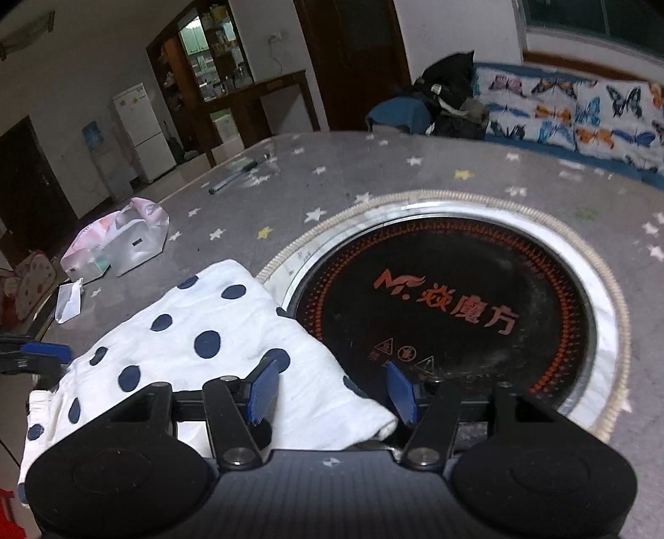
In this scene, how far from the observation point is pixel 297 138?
0.649 meters

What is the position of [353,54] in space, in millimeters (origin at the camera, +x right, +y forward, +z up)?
(164, 2037, 1680)

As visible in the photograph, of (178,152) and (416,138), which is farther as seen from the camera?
(178,152)

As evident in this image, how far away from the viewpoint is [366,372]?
0.190 m

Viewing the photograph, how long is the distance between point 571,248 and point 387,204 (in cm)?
20.0

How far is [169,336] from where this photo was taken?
0.186 meters

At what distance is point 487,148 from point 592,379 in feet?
1.245

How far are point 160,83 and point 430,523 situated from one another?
523.5cm

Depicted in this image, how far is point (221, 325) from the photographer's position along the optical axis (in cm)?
18.8

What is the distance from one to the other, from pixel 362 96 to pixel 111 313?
2.452 m

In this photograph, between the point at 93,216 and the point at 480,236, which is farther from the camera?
the point at 93,216

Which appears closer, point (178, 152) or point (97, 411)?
point (97, 411)

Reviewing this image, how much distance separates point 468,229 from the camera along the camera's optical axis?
0.276m

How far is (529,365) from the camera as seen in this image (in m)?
0.161

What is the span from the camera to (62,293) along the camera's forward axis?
0.339 m

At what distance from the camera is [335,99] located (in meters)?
2.378

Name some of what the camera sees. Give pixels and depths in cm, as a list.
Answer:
- round black induction cooktop (449,309): 21.3 cm

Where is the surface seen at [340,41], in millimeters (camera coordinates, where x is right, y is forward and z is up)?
(68, 2010, 1811)
